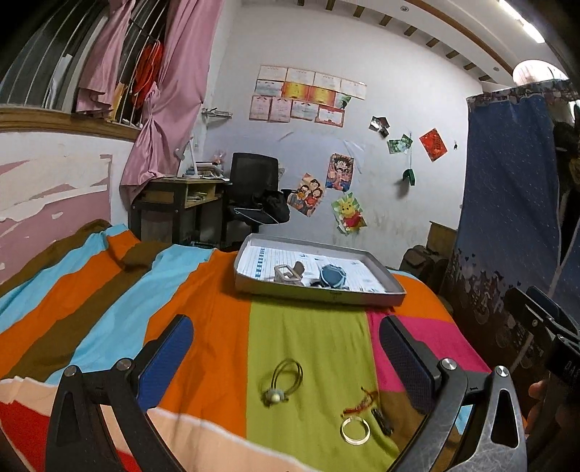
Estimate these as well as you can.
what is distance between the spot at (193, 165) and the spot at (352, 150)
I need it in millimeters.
Roughly 1534 millimeters in a straight line.
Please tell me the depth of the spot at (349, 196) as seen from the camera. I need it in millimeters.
It's about 2196 millimeters away.
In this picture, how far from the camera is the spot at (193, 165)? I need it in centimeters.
Maybe 148.4 centimeters.
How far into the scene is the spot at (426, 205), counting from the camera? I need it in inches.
The depth is 86.9 inches.
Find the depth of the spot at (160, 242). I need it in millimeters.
805 millimeters or so.
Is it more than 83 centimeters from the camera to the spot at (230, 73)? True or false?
True.
